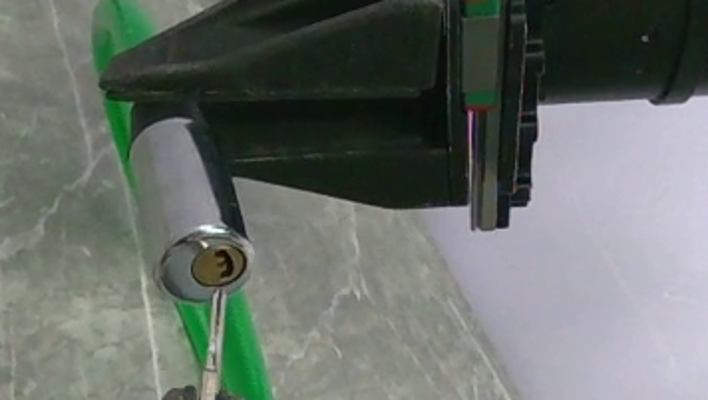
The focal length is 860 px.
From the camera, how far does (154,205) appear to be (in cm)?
17.8

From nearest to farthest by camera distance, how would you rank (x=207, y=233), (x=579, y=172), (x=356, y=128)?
1. (x=207, y=233)
2. (x=356, y=128)
3. (x=579, y=172)

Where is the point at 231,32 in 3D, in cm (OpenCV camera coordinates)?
(-3.1, -4.1, 21.5)

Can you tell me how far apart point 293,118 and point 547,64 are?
63 mm

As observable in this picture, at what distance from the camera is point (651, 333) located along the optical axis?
738mm

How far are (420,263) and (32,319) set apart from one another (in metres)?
0.428

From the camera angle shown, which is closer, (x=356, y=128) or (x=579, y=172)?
(x=356, y=128)

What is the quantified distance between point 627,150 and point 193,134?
2.048 feet

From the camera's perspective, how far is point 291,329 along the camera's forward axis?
0.486 m

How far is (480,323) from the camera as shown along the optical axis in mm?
746

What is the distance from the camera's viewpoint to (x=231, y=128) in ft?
0.705

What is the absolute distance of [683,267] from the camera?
73.3 centimetres

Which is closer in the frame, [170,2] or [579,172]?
[170,2]

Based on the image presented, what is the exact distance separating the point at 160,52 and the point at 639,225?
0.614 meters

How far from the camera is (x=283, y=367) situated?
18.06 inches

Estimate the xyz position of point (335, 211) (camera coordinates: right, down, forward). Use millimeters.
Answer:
(-16, 10, 638)

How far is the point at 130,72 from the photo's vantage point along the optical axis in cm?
20.3

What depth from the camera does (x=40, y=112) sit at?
416 millimetres

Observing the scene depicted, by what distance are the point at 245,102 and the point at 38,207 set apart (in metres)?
0.204

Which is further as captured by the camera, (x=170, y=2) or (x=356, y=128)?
(x=170, y=2)

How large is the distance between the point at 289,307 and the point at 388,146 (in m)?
0.302

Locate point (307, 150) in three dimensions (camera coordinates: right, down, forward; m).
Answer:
(-0.012, -0.012, 0.213)

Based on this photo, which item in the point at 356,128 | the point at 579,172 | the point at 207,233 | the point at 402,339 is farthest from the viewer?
the point at 579,172
